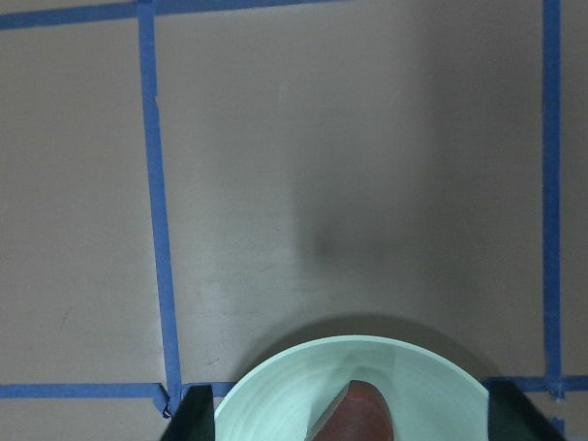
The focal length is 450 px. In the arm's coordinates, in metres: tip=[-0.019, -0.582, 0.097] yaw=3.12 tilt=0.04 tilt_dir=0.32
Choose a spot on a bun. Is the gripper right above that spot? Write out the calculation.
Bun: pixel (349, 430)
Going straight down, the gripper lands at: (342, 311)
Gap right in the picture ~ 0.002 m
Gap up in the picture ~ -0.048 m
Picture right, in the arm's axes = (cos(yaw), sin(yaw)) = (cos(3.12), sin(3.12)) = (-1.000, 0.022)
Picture up, in the arm's axes = (-sin(yaw), cos(yaw)) = (-0.022, -1.000)
Move = gap right * picture right + gap up * picture up = 0.002 * (-1.000, 0.022) + (-0.048) * (-0.022, -1.000) = (-0.001, 0.048) m
Target = tip + move = (-0.019, -0.582) + (-0.001, 0.048) = (-0.020, -0.534) m
Distance to move = sqrt((-0.001)**2 + 0.048**2) = 0.048 m
Lined up (within 0.02 m)? 0.048 >= 0.02, so no
